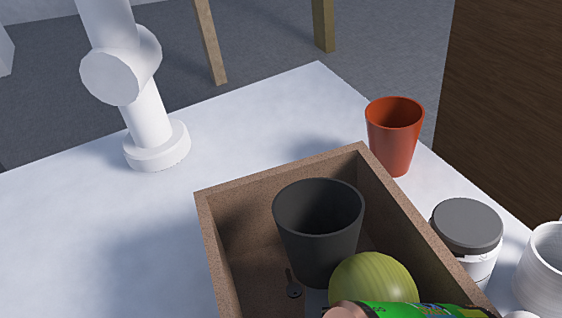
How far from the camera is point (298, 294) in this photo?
464 mm

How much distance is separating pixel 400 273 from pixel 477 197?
27.2 cm

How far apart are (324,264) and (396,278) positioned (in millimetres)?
69

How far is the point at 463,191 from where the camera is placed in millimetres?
557

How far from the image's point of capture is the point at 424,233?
1.212ft

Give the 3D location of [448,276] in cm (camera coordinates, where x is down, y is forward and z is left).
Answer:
(9.6, 34.2, -13.7)

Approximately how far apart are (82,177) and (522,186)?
3.082 ft

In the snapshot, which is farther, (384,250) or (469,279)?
(384,250)

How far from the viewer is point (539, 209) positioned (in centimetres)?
95.4

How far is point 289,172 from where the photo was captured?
1.491ft

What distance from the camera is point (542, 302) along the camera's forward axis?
40.8 cm

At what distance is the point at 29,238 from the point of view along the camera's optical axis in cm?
58.6

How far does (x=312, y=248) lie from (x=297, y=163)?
0.413ft

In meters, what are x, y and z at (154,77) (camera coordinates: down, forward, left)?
(-0.465, 2.322, 0.726)

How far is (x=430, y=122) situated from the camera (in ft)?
5.625

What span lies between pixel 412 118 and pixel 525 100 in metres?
0.456

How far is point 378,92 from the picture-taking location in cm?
192.5

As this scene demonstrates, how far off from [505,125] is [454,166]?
241mm

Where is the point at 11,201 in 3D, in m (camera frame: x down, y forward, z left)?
(0.070, 0.654, 0.446)
